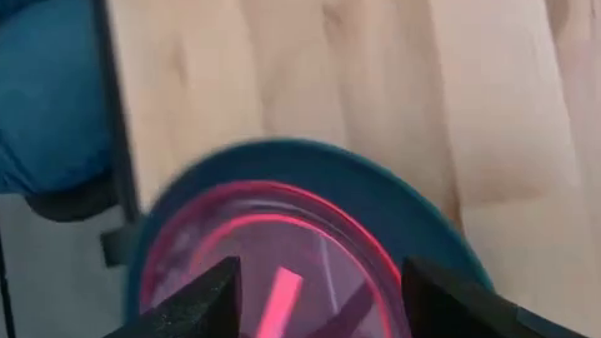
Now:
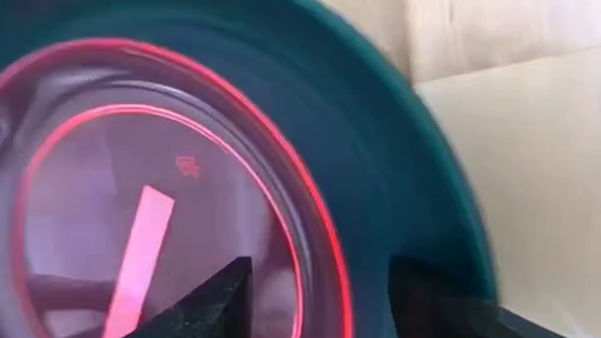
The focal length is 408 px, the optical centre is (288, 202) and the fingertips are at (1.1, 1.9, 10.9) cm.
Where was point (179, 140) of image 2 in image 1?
[300, 237]
